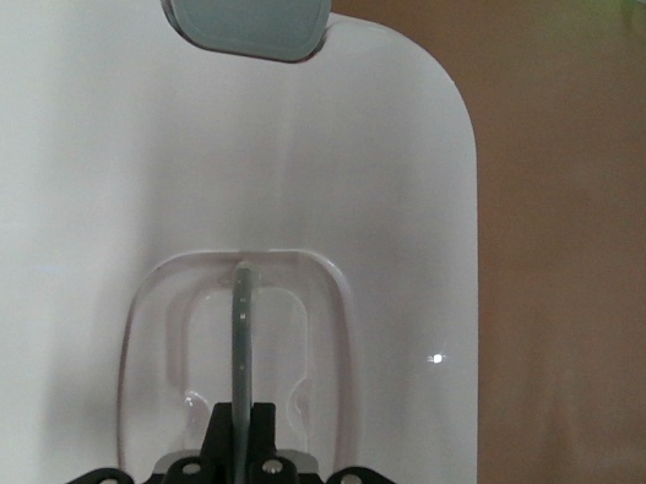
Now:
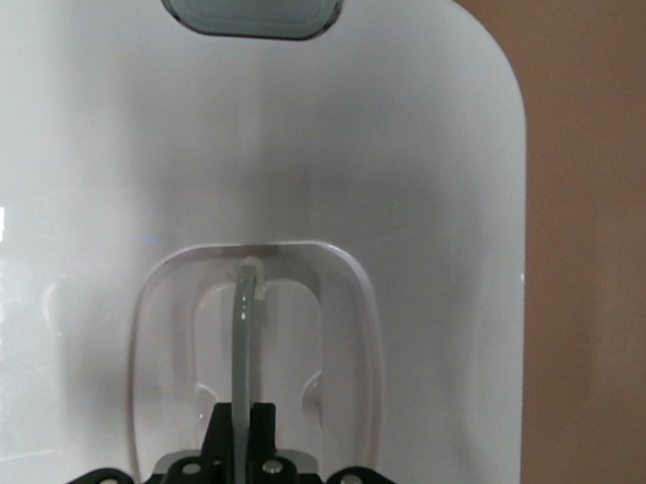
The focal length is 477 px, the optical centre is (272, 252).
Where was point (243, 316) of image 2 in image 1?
moved
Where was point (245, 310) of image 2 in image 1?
moved
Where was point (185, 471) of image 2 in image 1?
on the gripper
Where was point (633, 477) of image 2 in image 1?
out of view
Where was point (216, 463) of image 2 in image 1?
on the gripper
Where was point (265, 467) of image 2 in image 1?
on the gripper
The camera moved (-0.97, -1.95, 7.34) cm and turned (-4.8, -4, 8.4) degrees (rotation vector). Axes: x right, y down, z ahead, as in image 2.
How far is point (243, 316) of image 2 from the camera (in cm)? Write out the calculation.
Match in image 1: it moved, so can't triangulate
Depth ~ 16.7 cm
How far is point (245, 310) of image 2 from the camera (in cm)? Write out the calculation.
Match in image 1: it moved, so can't triangulate
Depth ~ 16.8 cm
